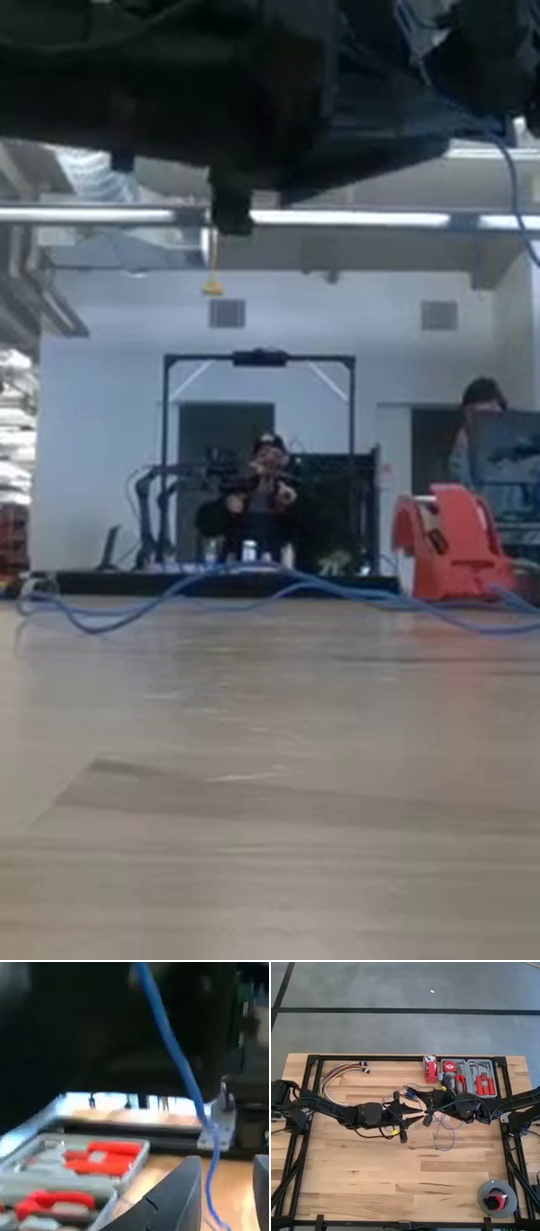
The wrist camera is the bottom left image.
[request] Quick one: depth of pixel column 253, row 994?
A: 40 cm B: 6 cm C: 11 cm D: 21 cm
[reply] C
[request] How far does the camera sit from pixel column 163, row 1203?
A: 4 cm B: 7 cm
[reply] B
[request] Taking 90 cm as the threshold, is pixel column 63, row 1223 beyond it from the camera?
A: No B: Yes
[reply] A
